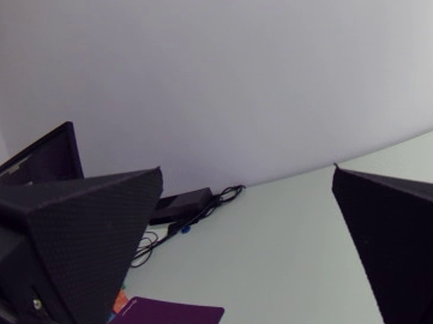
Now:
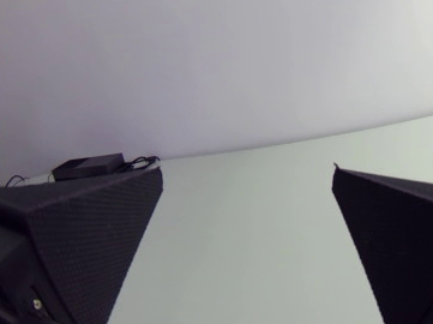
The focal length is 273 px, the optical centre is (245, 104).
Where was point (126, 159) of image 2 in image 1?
[214, 191]
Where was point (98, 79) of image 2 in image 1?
[173, 123]
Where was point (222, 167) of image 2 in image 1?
[304, 188]
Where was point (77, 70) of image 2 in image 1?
[150, 117]
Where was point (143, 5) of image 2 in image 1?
[202, 49]
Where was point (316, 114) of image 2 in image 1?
[381, 125]
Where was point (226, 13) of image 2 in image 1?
[283, 45]
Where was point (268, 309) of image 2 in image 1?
[358, 314]
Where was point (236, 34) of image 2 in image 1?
[297, 63]
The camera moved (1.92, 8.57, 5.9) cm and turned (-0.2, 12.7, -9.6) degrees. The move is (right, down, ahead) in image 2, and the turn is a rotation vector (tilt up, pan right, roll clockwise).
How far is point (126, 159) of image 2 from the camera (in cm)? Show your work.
Match in image 1: (214, 191)
Lens distortion: too large to triangulate
Depth by eye ≈ 86.4 cm
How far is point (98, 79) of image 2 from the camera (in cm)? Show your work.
Match in image 1: (173, 123)
Lens distortion: too large to triangulate
Depth by eye ≈ 81.0 cm
